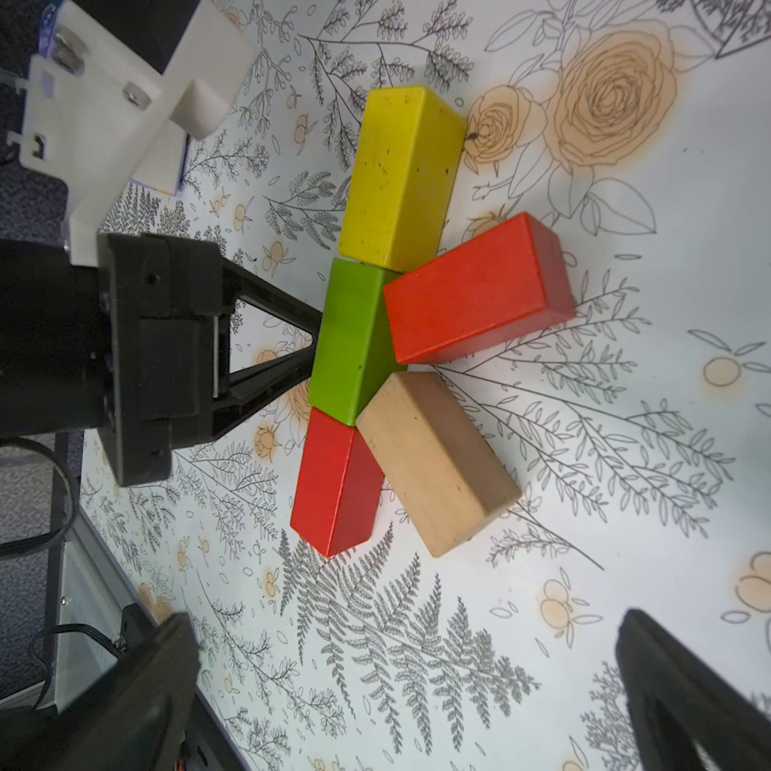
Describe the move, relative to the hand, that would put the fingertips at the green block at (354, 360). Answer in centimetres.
2.0 cm to the left, 1.9 cm up and 9.9 cm forward in the hand's frame.
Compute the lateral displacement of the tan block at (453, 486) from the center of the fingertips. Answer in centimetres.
It comes to 1.7 cm to the right.
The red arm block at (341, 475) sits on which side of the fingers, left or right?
left
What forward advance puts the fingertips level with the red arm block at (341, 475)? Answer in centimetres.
About 8.6 cm along the axis.
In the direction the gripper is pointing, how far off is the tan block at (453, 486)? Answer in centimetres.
It's 5.7 cm.
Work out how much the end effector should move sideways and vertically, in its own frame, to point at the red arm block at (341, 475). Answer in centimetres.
Aligning the claw with the red arm block at (341, 475) in the gripper frame takes 2.7 cm to the left and 2.5 cm down.
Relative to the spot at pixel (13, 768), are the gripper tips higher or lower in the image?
In the image, the gripper tips appear higher than the spot at pixel (13, 768).
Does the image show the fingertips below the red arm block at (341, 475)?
Yes.
